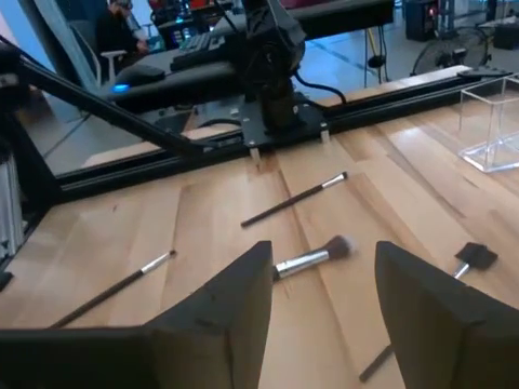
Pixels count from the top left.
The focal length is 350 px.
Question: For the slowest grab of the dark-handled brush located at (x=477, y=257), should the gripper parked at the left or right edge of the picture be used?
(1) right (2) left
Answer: (2)

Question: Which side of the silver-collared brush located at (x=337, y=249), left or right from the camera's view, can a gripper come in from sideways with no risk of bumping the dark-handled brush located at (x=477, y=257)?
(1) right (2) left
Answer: (2)

